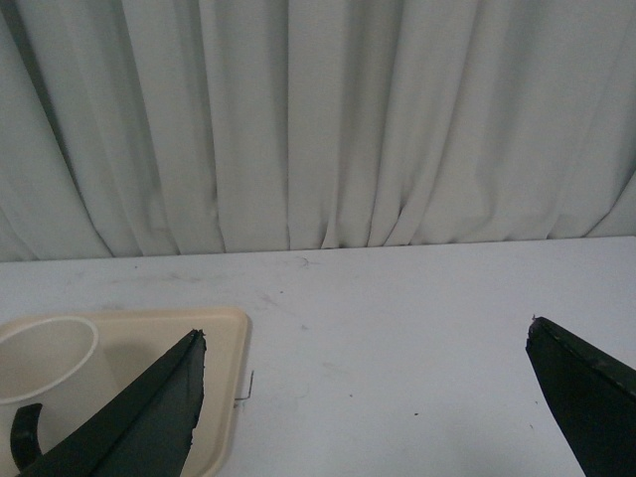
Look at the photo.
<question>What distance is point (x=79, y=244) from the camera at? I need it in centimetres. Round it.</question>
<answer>around 60 centimetres</answer>
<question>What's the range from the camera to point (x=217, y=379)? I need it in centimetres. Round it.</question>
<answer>around 41 centimetres</answer>
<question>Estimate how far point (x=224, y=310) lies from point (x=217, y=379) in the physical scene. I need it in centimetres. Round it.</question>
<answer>around 10 centimetres</answer>
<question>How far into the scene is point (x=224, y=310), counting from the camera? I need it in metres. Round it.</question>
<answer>around 0.50 metres</answer>
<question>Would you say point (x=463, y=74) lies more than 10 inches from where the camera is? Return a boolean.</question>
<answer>true</answer>
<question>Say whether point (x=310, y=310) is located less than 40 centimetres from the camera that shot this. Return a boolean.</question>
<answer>false</answer>
